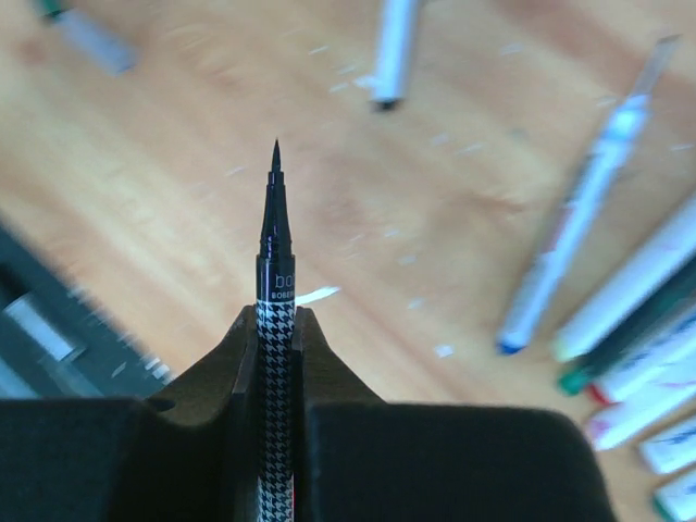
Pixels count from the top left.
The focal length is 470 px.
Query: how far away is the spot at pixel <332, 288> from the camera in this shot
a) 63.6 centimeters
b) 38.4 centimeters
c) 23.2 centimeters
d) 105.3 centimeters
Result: c
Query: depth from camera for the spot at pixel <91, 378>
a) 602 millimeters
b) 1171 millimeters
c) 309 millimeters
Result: c
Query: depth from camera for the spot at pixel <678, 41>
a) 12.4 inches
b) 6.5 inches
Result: b
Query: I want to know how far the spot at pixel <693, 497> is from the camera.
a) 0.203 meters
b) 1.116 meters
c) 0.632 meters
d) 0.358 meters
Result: a
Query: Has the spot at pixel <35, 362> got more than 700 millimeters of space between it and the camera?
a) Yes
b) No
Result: b
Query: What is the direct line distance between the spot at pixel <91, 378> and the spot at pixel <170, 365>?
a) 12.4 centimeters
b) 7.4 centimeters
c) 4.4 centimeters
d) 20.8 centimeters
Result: b
